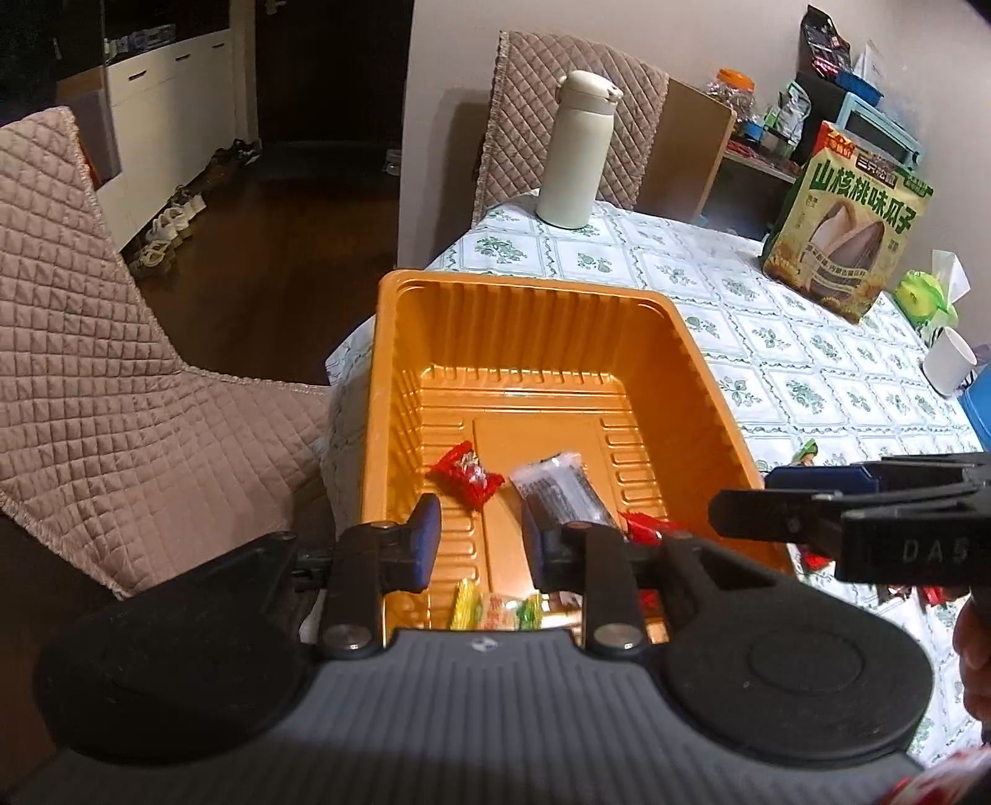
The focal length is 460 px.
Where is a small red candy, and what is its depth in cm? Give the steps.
Pixel: (469, 482)
Endpoints: (447, 453), (491, 495)
Span in the image = √((491 - 447)² + (495 - 453)²) = 61 px
Real span ≈ 3.6 cm
Depth = focal length · real span / span in the image = 460 · 3.6 / 61 = 27.1 cm
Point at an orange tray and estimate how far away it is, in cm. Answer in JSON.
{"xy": [531, 370], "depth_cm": 34.5}
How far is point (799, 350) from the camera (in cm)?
43.5
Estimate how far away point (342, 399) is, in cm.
35.5
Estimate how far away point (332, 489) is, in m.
0.309
